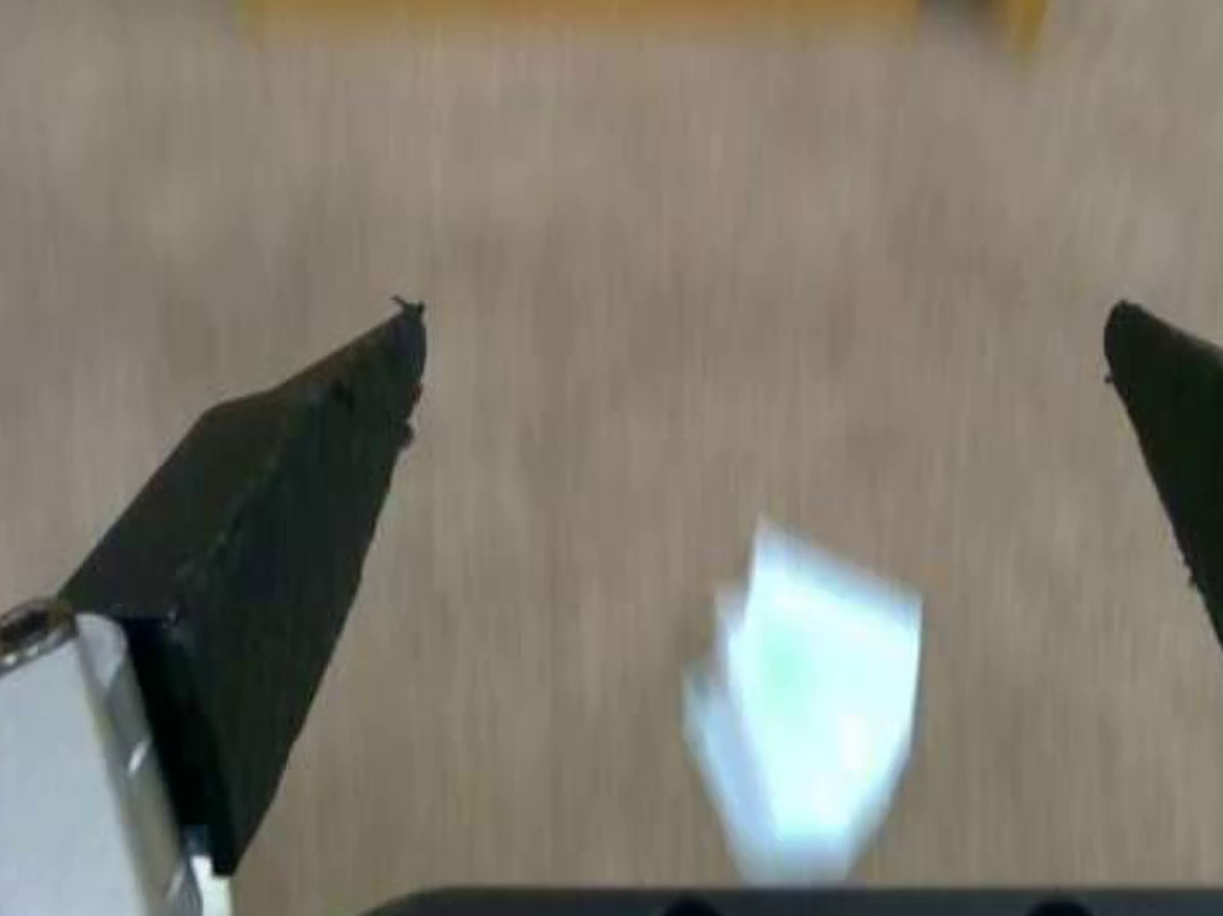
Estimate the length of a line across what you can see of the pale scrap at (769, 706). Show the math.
Actual size: about 10.1 cm
Edge pixels: (690, 675), (907, 760)
Apparent size = sqrt((907 - 690)^2 + (760 - 675)^2) = 233 px
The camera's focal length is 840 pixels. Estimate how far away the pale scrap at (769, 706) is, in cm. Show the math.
Distance from the camera = focal length * actual size / apparent size = 840 * 10.1 / 233 = 36.4 cm
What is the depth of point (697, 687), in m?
0.382
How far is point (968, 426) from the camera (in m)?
0.486
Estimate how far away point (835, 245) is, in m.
0.559
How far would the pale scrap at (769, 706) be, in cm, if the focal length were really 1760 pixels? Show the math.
Distance from the camera = focal length * actual size / apparent size = 1760 * 10.1 / 233 = 76.3 cm
